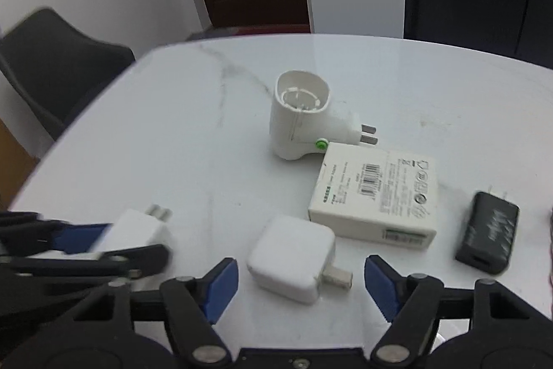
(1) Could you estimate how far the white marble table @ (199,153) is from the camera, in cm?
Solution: 26.3 centimeters
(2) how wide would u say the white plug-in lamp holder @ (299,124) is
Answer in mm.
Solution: 52 millimeters
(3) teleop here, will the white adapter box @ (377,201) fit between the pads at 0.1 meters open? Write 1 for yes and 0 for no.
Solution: 1
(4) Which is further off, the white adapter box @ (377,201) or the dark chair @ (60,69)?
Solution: The dark chair
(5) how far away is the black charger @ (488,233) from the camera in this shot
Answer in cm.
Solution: 16.3 centimeters
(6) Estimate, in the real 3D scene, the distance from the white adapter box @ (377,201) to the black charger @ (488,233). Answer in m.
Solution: 0.072 meters
